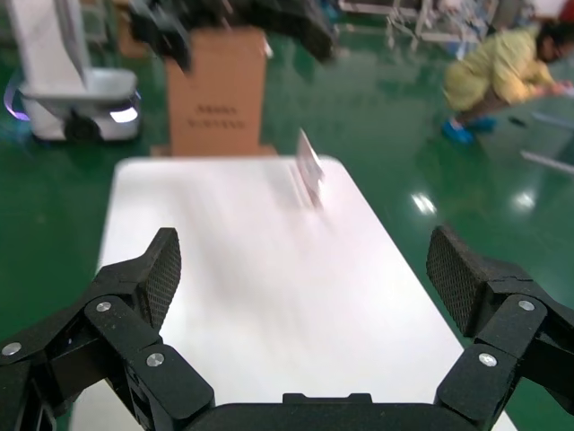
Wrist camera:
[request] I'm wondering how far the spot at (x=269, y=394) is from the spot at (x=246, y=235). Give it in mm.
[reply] 333
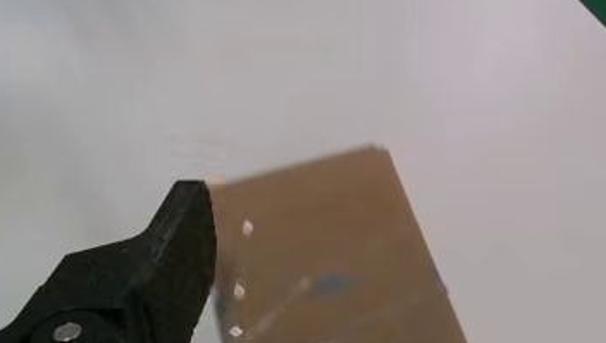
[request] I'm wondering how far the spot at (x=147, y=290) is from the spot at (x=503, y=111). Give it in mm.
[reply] 416
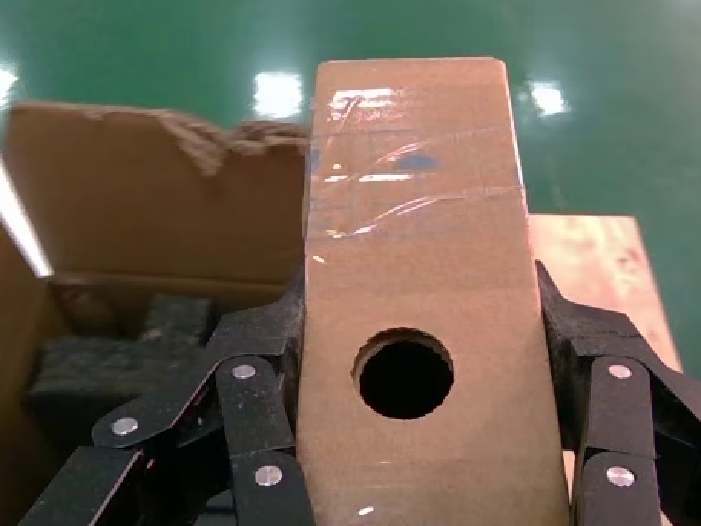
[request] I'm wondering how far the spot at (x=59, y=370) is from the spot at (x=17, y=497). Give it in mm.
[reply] 87
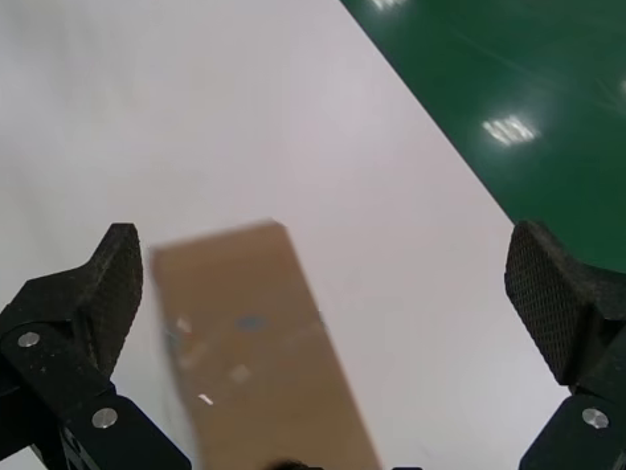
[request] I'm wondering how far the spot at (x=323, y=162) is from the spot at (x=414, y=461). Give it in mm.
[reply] 268
